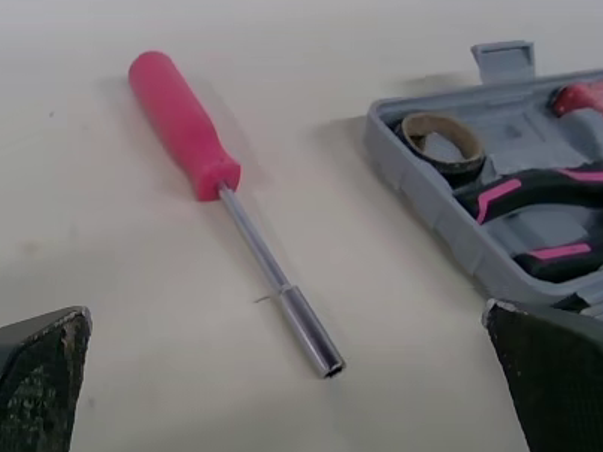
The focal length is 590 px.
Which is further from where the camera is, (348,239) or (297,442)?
(348,239)

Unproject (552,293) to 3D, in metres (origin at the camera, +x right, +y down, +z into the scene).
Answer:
(0.082, 0.022, 0.200)

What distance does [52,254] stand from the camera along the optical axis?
0.572 feet

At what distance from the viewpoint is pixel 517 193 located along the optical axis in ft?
0.785

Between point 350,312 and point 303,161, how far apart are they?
0.073 metres

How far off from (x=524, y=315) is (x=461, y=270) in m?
0.124

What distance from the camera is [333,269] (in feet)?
0.655

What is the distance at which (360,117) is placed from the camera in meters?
0.267

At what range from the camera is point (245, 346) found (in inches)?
6.64

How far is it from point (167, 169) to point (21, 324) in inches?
5.48

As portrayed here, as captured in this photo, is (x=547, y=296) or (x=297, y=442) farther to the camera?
(x=547, y=296)

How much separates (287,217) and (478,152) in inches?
3.62

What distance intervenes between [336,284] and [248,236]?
33 mm

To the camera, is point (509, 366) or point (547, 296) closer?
point (509, 366)

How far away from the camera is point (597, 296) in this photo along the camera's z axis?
20.6 centimetres

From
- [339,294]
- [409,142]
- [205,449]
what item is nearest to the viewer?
[205,449]

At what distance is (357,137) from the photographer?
0.255m

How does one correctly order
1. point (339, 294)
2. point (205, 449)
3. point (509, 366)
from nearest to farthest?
1. point (509, 366)
2. point (205, 449)
3. point (339, 294)

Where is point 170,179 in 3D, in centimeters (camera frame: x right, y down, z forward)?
(-4.7, -1.7, 21.2)

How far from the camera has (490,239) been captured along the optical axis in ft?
0.699

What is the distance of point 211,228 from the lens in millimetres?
199

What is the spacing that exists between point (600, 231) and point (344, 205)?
10.3 centimetres

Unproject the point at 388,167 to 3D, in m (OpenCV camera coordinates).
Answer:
(0.035, -0.023, 0.244)
